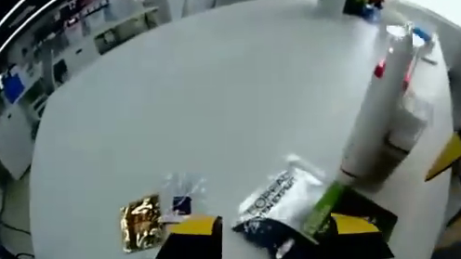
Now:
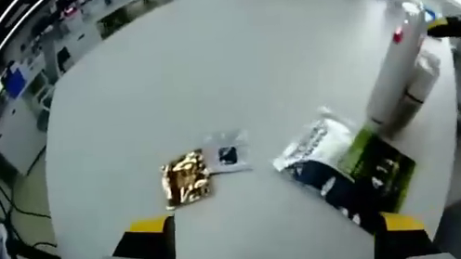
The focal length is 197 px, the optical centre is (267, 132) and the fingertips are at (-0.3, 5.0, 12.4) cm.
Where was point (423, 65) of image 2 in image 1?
[409, 107]
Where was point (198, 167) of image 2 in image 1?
[154, 213]
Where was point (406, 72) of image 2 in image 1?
[388, 115]
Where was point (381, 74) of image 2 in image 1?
[360, 116]
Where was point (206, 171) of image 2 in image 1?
[160, 219]
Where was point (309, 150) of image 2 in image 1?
[267, 207]
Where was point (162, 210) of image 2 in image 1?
[120, 251]
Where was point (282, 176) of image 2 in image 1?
[235, 233]
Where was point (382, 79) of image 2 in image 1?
[360, 122]
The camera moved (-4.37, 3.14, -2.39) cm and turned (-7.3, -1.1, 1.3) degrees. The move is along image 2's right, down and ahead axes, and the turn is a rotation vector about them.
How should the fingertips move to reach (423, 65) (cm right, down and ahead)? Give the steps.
Match in image 1: (409, 107)
Lens distortion: too large to triangulate
Depth ≈ 15.1 cm
Right of the camera ≈ 16.4 cm
Down from the camera ≈ -7.1 cm
From the fingertips = (right, down, depth) − fingertips = (16.4, -7.1, 15.1) − (-0.3, 5.0, 12.4) = (16.7, -12.1, 2.7) cm
Is that point where the fingertips would close? no
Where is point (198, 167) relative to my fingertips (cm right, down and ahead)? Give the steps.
Match in image 1: (154, 213)
Lens distortion: too large to triangulate
Depth ≈ 22.7 cm
Right of the camera ≈ -8.4 cm
Down from the camera ≈ 4.2 cm
From the fingertips = (right, down, depth) − fingertips = (-8.4, 4.2, 22.7) − (-0.3, 5.0, 12.4) = (-8.1, -0.8, 10.3) cm
Is that point where the fingertips would close? no
